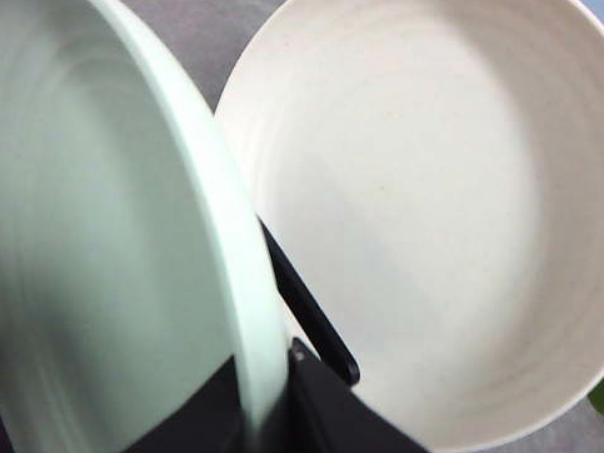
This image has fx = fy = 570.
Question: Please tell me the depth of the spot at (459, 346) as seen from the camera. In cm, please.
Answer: 22.0 centimetres.

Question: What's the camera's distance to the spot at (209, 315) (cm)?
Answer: About 15.0 centimetres.

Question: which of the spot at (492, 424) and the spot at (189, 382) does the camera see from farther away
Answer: I think the spot at (492, 424).

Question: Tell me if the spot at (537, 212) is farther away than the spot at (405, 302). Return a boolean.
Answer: False

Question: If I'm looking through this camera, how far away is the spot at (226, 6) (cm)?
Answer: I'd estimate 45.4 centimetres.

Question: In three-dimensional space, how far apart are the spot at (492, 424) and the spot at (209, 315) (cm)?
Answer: Best guess: 11.9 centimetres.

